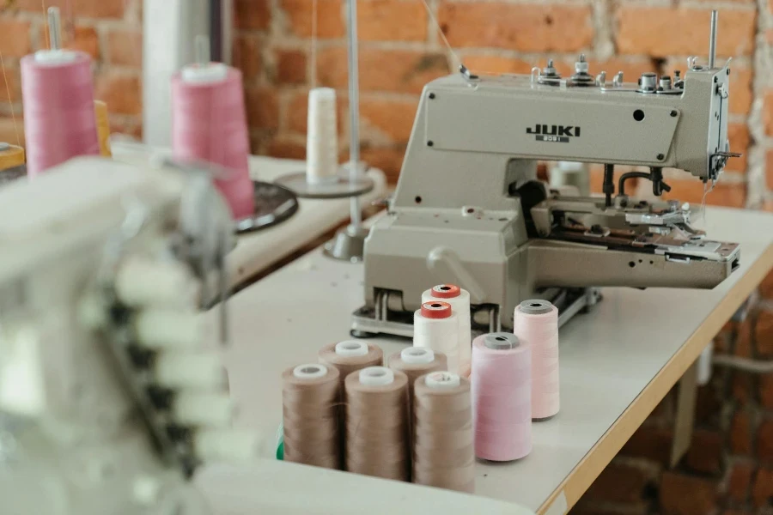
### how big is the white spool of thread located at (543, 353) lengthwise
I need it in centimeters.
11.5 cm.

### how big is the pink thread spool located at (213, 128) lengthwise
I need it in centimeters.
19.1 cm.

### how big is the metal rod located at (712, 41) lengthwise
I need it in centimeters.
6.2 cm.

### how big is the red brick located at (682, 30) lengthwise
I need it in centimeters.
18.2 cm.

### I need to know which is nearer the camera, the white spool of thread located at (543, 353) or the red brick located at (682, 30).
The white spool of thread.

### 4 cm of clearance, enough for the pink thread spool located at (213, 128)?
No.

